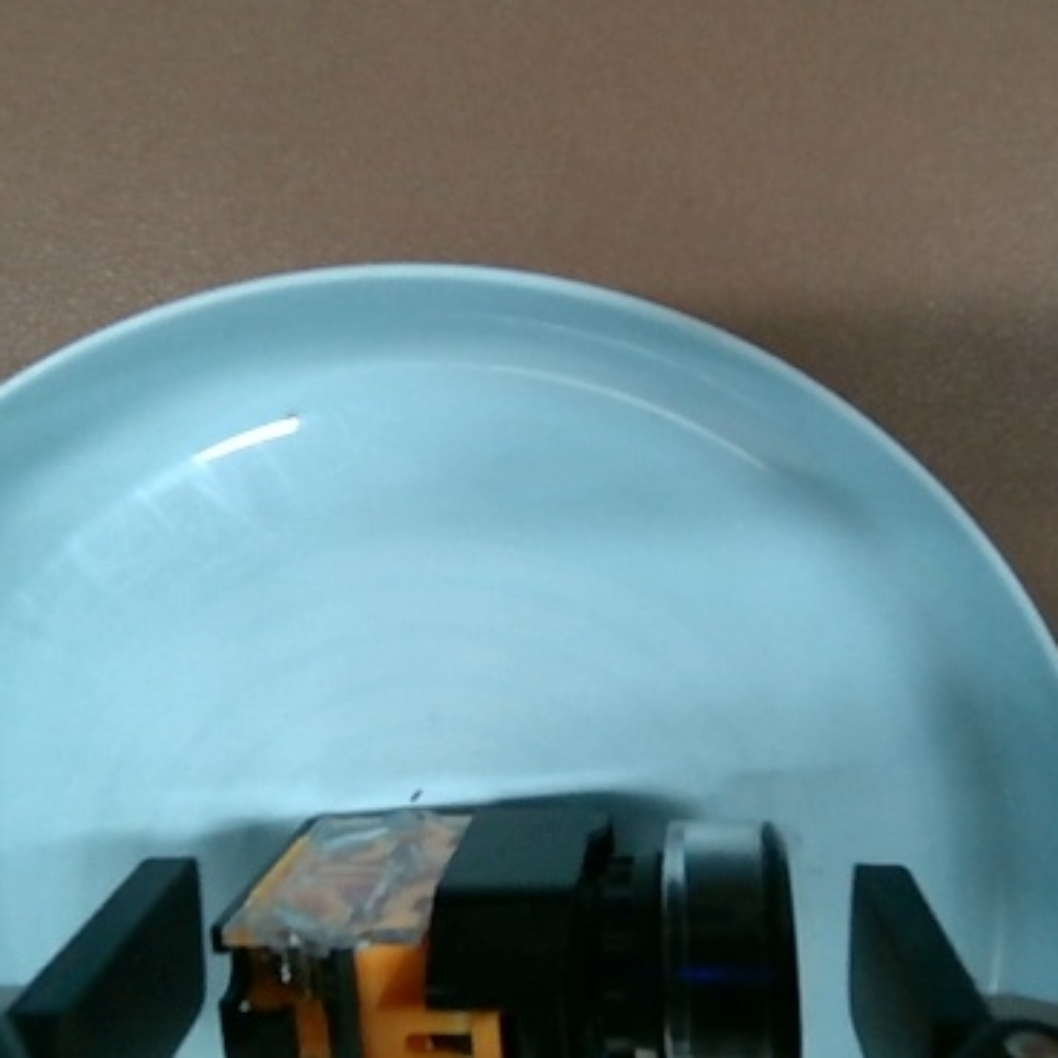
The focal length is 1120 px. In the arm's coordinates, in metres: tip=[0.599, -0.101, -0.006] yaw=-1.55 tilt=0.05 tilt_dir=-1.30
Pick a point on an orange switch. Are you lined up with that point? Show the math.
Orange switch: at (501, 987)
Where the gripper would land: (525, 928)
Gap right in the picture ~ -0.002 m
Gap up in the picture ~ 0.010 m, after correcting for the viewing angle (in raw pixels, the point is below the landing spot)
Picture right, in the arm's axes = (cos(yaw), sin(yaw)) = (cos(-1.55), sin(-1.55)) = (0.021, -1.000)
Picture up, in the arm's axes = (-sin(yaw), cos(yaw)) = (1.000, 0.021)
Move = gap right * picture right + gap up * picture up = -0.002 * (0.021, -1.000) + 0.010 * (1.000, 0.021) = (0.010, 0.002) m
Target = tip + move = (0.599, -0.101) + (0.010, 0.002) = (0.609, -0.099) m
Distance to move = sqrt(0.010**2 + 0.002**2) = 0.010 m
Lined up (within 0.02 m)? 0.010 < 0.02, so yes
